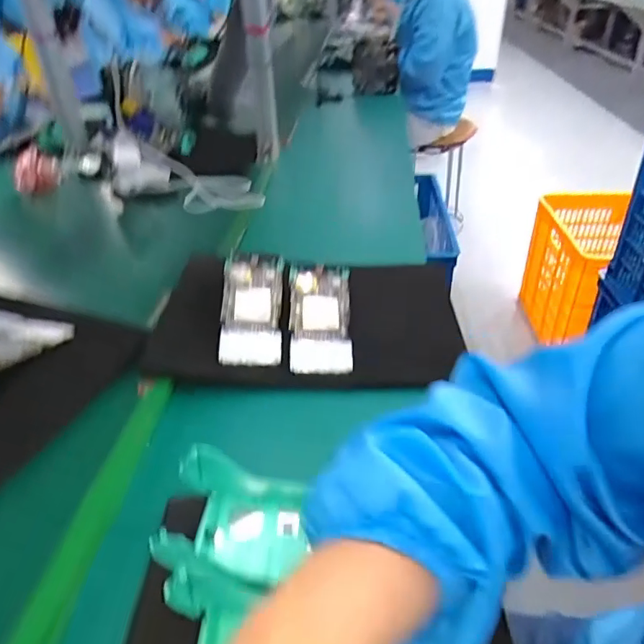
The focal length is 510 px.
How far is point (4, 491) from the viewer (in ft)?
1.592

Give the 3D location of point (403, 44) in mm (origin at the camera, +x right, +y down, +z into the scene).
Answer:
(281, -964, 1782)

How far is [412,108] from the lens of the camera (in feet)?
6.236

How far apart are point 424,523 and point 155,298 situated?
3.272 ft

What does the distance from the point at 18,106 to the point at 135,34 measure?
0.640 metres

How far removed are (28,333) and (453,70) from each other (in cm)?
183.4

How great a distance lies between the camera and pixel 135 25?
173.2 cm

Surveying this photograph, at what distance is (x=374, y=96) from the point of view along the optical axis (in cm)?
160.9

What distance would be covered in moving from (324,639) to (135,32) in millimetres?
2045

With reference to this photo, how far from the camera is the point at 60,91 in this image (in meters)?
1.111

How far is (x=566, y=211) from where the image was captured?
171.7cm

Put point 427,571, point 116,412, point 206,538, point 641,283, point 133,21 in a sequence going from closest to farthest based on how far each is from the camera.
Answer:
point 427,571, point 206,538, point 116,412, point 641,283, point 133,21

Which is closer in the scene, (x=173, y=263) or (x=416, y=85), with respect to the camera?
(x=173, y=263)

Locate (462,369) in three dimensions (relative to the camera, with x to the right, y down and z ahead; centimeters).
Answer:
(9.6, 3.2, 35.2)

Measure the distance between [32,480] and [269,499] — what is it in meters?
0.252

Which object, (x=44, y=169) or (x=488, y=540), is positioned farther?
(x=44, y=169)

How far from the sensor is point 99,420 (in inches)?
20.29

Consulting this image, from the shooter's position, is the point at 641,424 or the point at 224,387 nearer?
the point at 641,424

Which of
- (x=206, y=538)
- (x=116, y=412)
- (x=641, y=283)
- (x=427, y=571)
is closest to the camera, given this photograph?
(x=427, y=571)

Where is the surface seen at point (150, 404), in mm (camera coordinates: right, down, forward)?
(-172, 83, 516)

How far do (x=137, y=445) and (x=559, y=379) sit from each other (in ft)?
1.293

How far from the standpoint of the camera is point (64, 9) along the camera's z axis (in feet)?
5.807

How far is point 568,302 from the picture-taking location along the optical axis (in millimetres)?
1503
